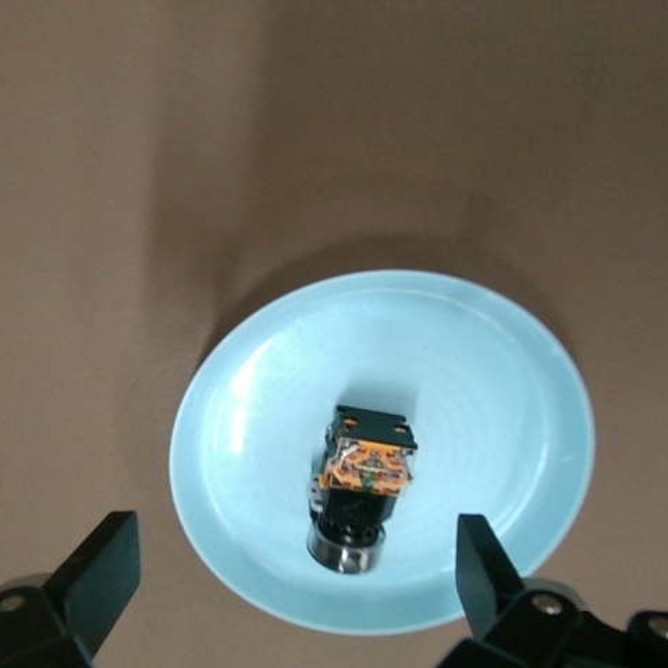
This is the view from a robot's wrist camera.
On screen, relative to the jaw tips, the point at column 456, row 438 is higher.
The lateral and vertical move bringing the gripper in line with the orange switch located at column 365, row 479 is 2.3 centimetres right and 0.0 centimetres up.
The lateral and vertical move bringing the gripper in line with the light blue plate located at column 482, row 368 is 7.4 centimetres right and 4.4 centimetres up.
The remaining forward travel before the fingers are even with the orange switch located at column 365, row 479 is 5.6 centimetres.
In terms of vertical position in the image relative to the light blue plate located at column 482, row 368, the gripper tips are further down.
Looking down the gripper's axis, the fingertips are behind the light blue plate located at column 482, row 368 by 7.1 centimetres.
